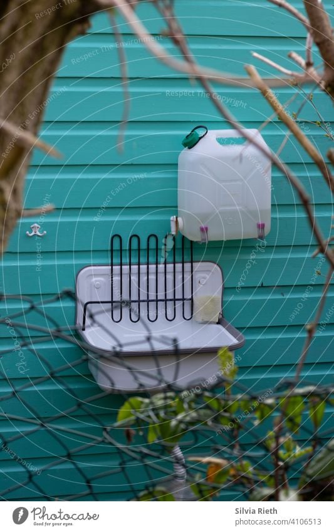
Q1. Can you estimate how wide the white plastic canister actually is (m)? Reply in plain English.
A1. The white plastic canister is roughly 0.28 metres across.

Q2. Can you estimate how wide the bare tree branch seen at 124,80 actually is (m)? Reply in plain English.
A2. The bare tree branch seen at 124,80 is roughly 0.01 metres across.

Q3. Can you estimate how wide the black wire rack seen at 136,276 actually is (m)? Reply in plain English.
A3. The black wire rack seen at 136,276 is roughly 0.32 metres across.

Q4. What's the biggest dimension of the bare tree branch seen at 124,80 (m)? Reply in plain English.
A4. In real life, the bare tree branch seen at 124,80 is about 0.23 metres long.

